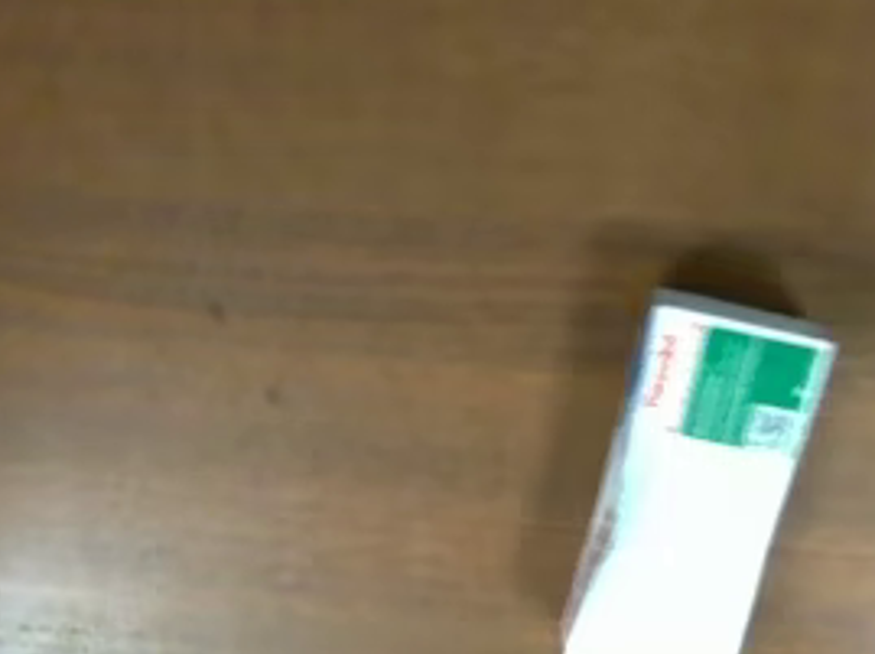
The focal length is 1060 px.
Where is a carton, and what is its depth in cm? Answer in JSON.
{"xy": [700, 538], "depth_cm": 31.3}
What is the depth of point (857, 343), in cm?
32.3
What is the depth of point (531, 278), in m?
0.326
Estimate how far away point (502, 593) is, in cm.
35.5
